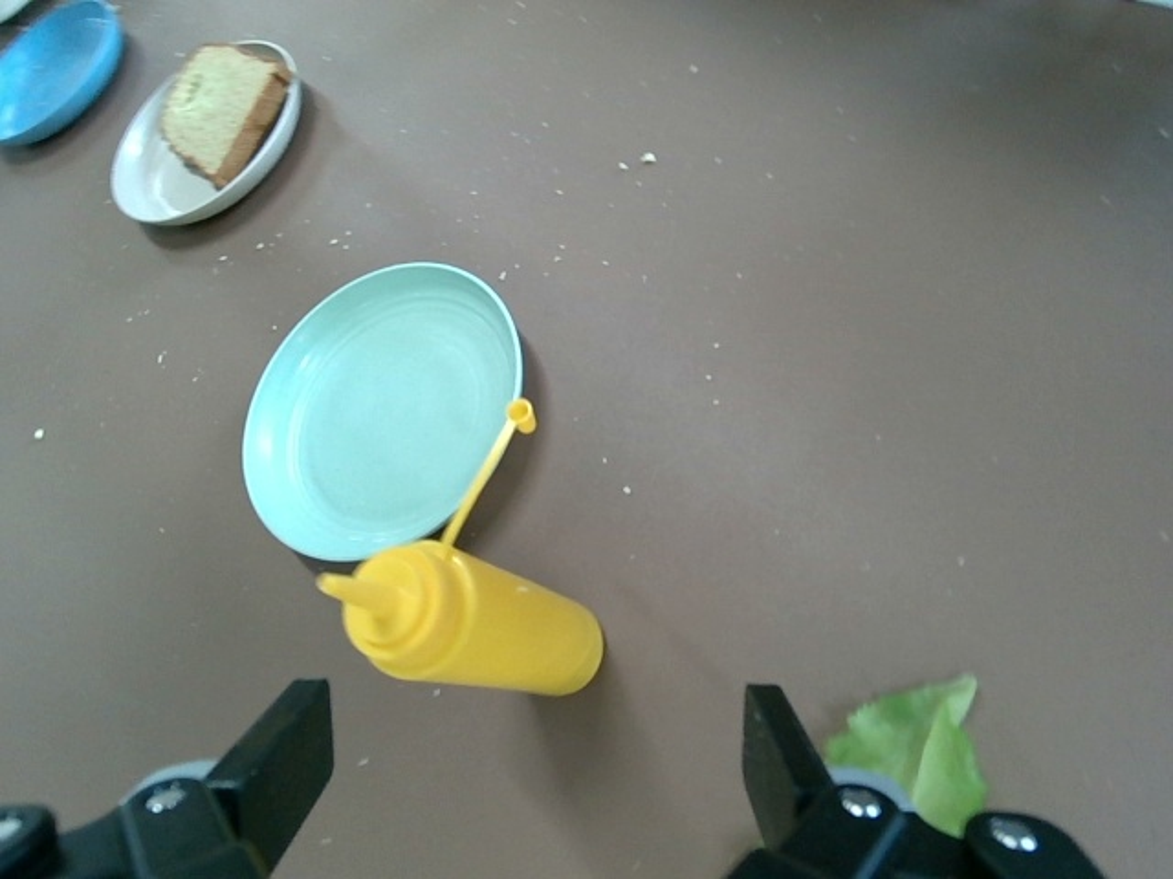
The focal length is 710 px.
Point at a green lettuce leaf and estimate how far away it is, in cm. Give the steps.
Pixel: (906, 737)
Endpoints: (899, 784), (965, 676)
Apparent span = sqrt((965 - 899)^2 + (784 - 676)^2) = 127 px
True span ≈ 5.3 cm
Distance from the camera = focal length * true span / apparent span = 710 * 5.3 / 127 = 29.6 cm
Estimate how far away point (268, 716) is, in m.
0.131
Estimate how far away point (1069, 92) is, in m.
0.383
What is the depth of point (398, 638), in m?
0.225
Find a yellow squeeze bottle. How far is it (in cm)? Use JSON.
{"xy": [433, 614], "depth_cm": 22.7}
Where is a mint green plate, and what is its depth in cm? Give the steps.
Pixel: (376, 412)
Endpoints: (299, 550), (455, 268)
Apparent span = sqrt((455 - 299)^2 + (550 - 268)^2) = 322 px
True span ≈ 19.7 cm
Distance from the camera = focal length * true span / apparent span = 710 * 19.7 / 322 = 43.4 cm
